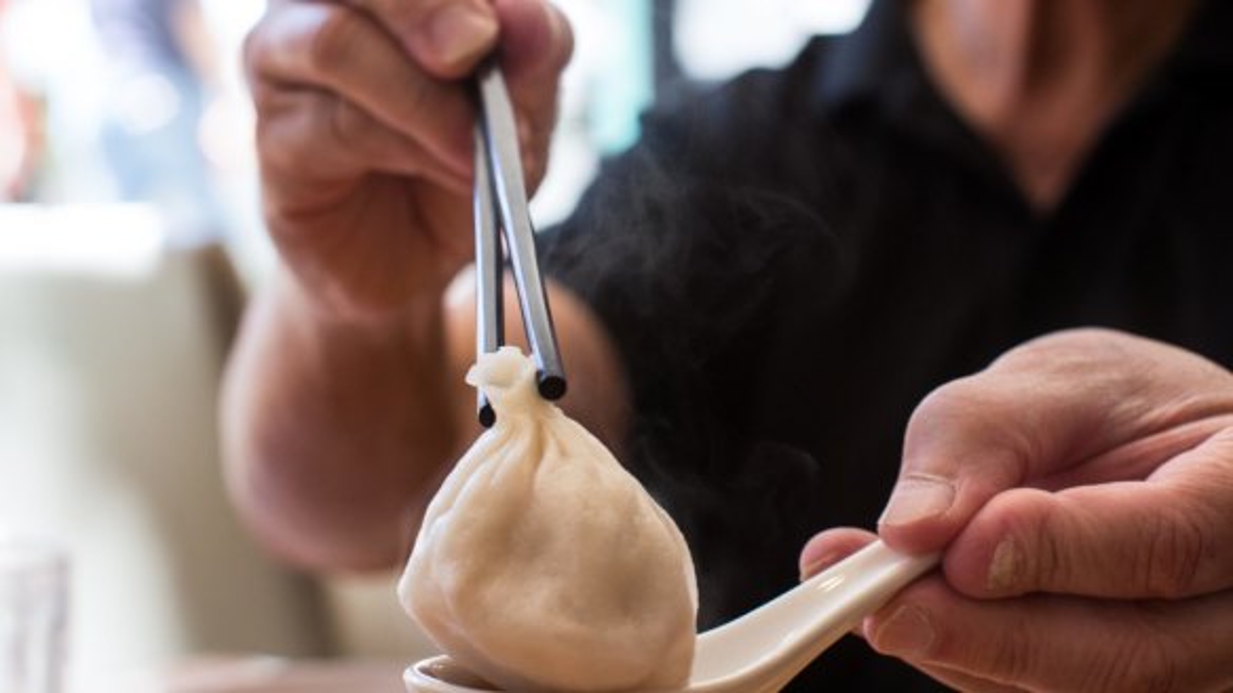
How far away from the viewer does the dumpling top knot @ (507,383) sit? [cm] 50.7 cm
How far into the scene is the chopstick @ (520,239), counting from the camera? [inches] 21.6 in
